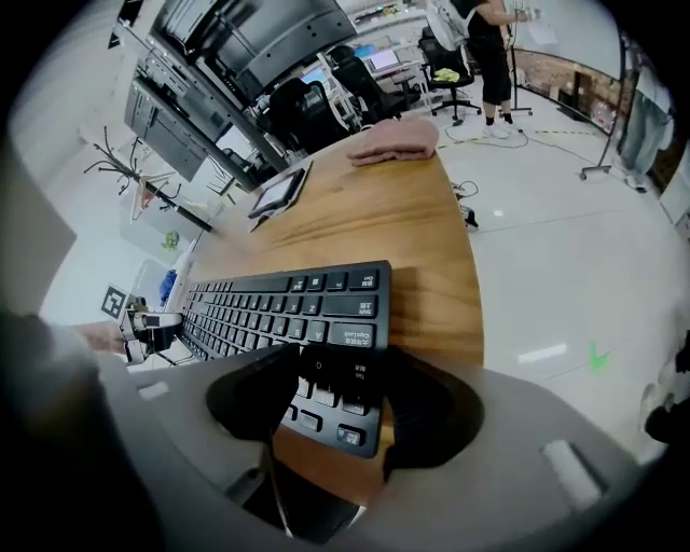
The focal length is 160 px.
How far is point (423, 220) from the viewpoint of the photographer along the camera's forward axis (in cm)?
15.7

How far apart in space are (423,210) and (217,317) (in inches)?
9.69

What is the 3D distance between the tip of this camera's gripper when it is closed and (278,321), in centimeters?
4.5

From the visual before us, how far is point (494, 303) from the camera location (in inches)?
24.23

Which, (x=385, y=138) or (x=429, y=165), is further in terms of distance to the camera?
(x=385, y=138)

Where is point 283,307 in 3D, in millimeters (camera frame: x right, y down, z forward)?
(-47, 28, 116)

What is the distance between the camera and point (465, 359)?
9.3 cm

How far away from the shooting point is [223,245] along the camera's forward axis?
0.44 metres

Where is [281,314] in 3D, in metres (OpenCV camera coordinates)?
(-0.048, 0.033, 0.115)

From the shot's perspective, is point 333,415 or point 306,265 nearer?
point 333,415

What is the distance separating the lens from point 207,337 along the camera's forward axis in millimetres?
136

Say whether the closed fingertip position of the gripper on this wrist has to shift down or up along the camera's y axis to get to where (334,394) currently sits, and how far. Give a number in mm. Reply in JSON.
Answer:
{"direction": "down", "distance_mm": 21}

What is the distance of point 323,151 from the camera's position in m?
0.37

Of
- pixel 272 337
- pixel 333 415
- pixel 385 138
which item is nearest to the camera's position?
pixel 333 415

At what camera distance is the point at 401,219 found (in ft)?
0.56

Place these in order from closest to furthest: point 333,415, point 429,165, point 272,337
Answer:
point 333,415, point 272,337, point 429,165

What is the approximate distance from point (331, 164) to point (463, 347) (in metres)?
0.37

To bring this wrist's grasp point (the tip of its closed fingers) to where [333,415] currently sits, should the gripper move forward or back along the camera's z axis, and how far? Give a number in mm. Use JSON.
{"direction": "back", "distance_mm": 29}

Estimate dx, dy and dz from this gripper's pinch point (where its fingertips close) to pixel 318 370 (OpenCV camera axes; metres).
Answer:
(-0.010, 0.010, -0.013)

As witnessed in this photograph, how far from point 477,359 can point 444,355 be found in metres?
0.02

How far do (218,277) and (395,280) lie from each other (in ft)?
1.39

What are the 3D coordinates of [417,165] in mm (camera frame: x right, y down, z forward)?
(101, -148, 194)

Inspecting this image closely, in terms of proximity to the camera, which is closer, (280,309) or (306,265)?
(280,309)

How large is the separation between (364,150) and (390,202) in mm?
132

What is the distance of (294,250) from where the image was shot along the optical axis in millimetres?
235

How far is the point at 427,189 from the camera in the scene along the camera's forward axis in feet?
0.56

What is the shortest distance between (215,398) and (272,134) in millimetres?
2301
